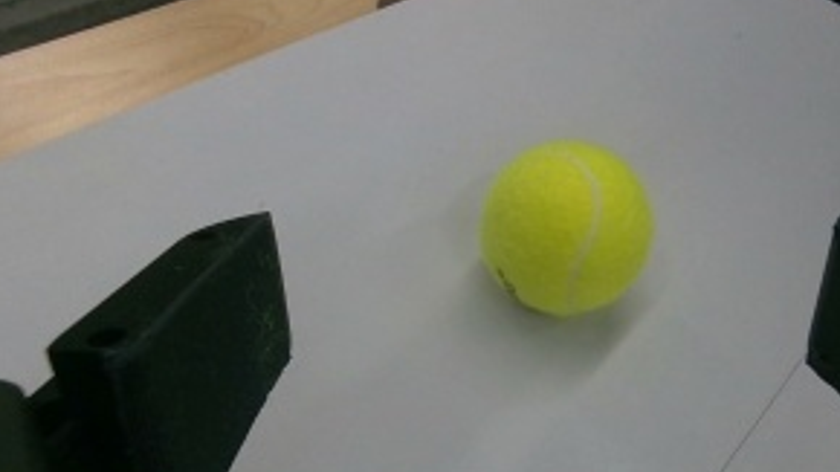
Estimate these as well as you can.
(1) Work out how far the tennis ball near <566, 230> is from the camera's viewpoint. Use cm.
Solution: 21.6 cm
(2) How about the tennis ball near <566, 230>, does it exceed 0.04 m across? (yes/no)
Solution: yes
